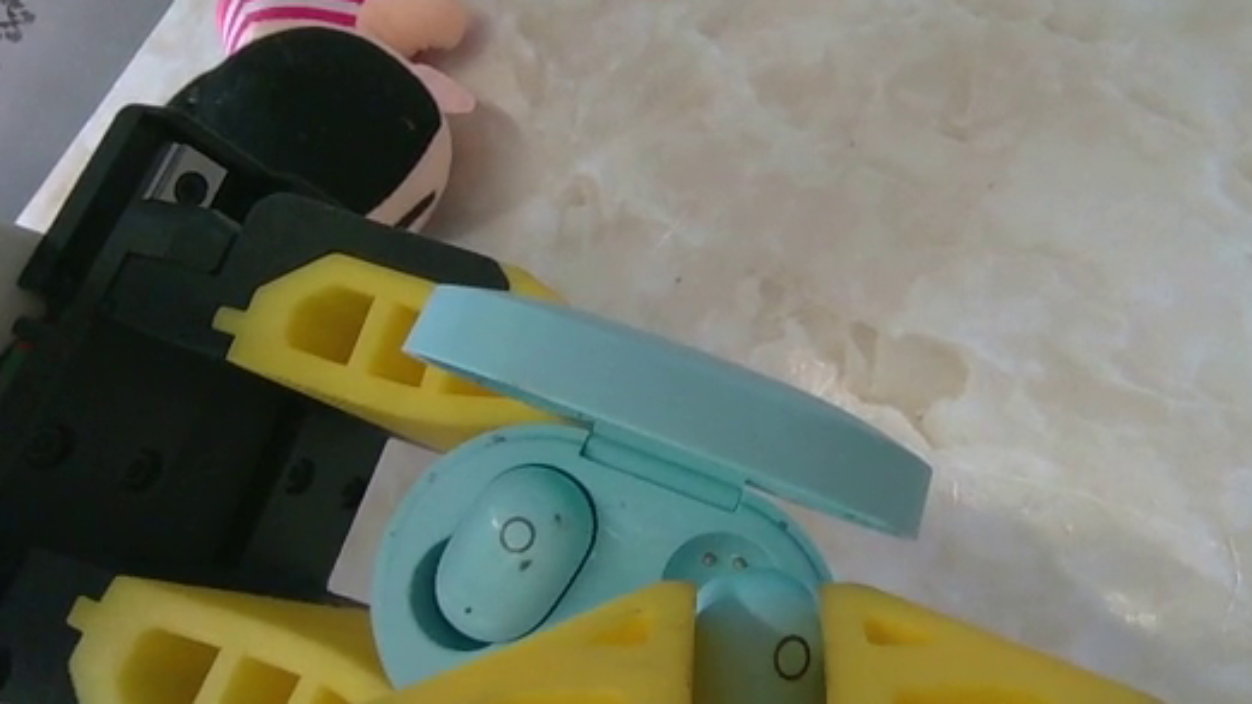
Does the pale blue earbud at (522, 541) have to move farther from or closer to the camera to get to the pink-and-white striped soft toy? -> farther
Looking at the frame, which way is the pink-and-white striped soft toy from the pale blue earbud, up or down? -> up
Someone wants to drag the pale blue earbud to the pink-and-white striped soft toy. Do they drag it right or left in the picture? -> left
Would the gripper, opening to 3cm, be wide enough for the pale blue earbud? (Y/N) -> Y.
